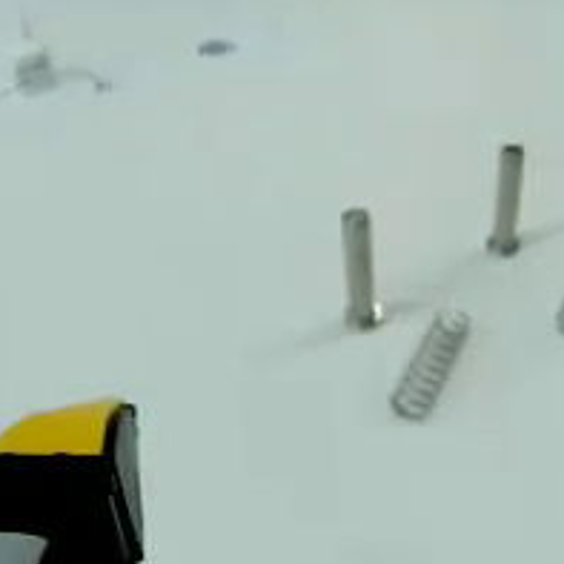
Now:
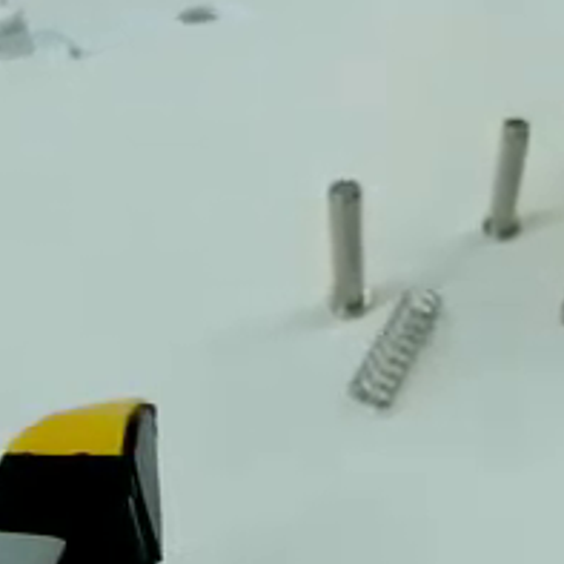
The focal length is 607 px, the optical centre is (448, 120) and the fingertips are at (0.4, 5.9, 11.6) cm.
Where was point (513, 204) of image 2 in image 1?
[513, 223]
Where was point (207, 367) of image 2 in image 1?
[225, 381]
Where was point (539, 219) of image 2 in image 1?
[538, 235]
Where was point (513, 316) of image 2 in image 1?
[514, 327]
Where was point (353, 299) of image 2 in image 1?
[365, 314]
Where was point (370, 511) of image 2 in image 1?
[385, 509]
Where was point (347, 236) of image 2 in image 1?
[359, 258]
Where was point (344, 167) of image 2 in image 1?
[355, 195]
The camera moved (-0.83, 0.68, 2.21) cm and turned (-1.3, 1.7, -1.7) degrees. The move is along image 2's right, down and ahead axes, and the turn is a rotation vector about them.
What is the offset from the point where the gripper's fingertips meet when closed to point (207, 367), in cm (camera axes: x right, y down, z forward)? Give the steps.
Same point in image 1: (225, 381)
Lens distortion: too large to triangulate
Depth ~ 19.9 cm
Right of the camera ~ -8.9 cm
Down from the camera ~ 9.2 cm
From the fingertips = (right, down, depth) - fingertips = (-8.9, 9.2, 19.9) - (0.4, 5.9, 11.6) = (-9.3, 3.3, 8.3) cm
Would closing now pinch that exact spot? no
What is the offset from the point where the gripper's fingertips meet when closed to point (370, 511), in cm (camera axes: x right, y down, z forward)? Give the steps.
Same point in image 1: (385, 509)
Lens distortion: too large to triangulate
Depth ~ 15.9 cm
Right of the camera ~ -2.4 cm
Down from the camera ~ 12.1 cm
From the fingertips = (right, down, depth) - fingertips = (-2.4, 12.1, 15.9) - (0.4, 5.9, 11.6) = (-2.8, 6.2, 4.3) cm
Would closing now pinch that exact spot? no
